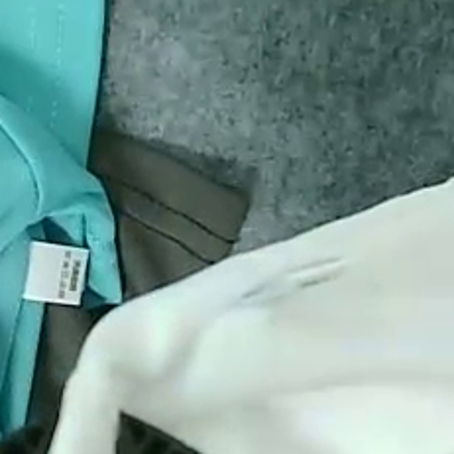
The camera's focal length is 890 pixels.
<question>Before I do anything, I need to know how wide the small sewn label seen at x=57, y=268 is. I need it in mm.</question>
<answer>Around 14 mm, I'd say.</answer>
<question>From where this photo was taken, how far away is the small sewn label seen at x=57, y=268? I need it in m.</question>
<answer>The camera is 0.200 m from the small sewn label seen at x=57, y=268.</answer>
